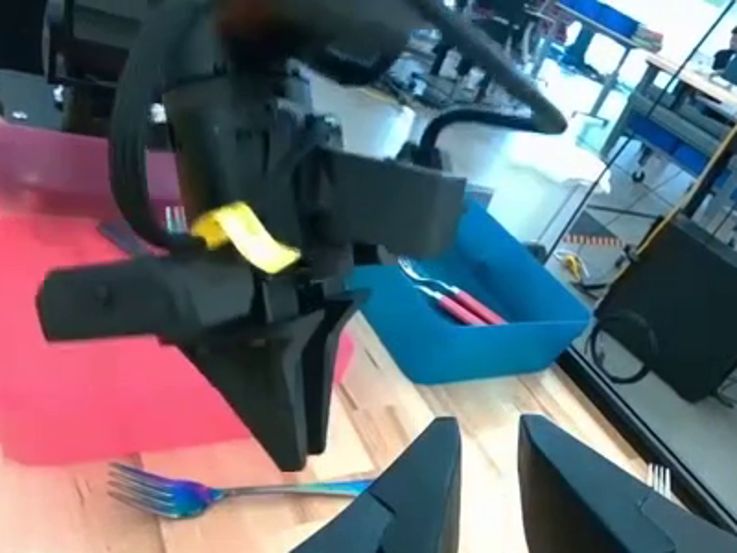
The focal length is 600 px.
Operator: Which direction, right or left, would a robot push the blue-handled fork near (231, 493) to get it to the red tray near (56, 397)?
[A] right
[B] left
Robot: [B] left
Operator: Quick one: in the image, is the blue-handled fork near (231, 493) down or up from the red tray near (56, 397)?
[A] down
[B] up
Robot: [A] down
